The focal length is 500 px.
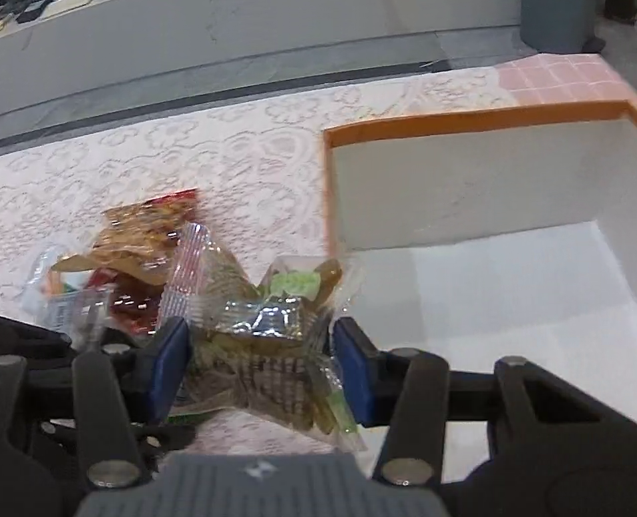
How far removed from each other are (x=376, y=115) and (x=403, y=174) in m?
0.201

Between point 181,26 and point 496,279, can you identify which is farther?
point 181,26

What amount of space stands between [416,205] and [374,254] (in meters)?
0.054

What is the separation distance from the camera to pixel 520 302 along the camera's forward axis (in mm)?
330

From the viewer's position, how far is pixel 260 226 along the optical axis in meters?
0.415

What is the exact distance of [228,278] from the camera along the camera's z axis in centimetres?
14.9

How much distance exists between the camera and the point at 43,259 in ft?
1.390

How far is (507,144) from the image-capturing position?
0.304 m

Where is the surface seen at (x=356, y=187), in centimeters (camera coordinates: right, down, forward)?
(2.5, -4.6, 32.7)

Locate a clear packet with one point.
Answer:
[263,355]

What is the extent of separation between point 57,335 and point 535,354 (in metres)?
0.295

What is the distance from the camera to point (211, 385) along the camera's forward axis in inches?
5.51

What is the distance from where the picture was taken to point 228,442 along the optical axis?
0.295m

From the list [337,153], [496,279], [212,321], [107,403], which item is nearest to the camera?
[107,403]

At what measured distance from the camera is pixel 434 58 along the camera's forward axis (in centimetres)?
136.8

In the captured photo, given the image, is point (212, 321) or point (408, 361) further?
point (212, 321)

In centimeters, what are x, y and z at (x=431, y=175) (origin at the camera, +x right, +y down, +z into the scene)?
(7.4, -5.4, 32.1)

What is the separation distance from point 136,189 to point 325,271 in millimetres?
376
